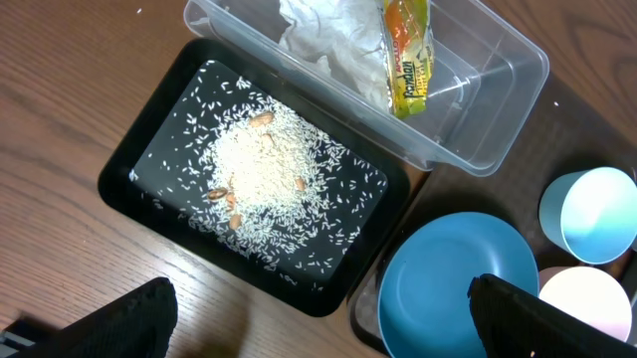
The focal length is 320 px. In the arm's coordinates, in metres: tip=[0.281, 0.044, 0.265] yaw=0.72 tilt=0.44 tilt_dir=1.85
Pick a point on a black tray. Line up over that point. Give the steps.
Black tray: pixel (133, 200)
Going straight down, the gripper lands at: (271, 195)
Offset right in the image ≈ -0.144 m
Offset up in the image ≈ -0.003 m
Image right, in the arm's axes = (cos(yaw), sin(yaw)) = (cos(0.72), sin(0.72)) = (0.752, 0.659)
Image up, in the arm's axes = (-sin(yaw), cos(yaw)) = (-0.659, 0.752)
Move = offset right × image right + offset up × image up = -0.144 × (0.752, 0.659) + (-0.003) × (-0.659, 0.752) = (-0.106, -0.097) m
New position = tip + move = (0.281, 0.044) + (-0.106, -0.097) = (0.175, -0.053) m
Distance to move = √((-0.106)² + (-0.097)²) = 0.144 m
Lined up to begin with (within 0.02 m)? 0.144 ≥ 0.02, so no
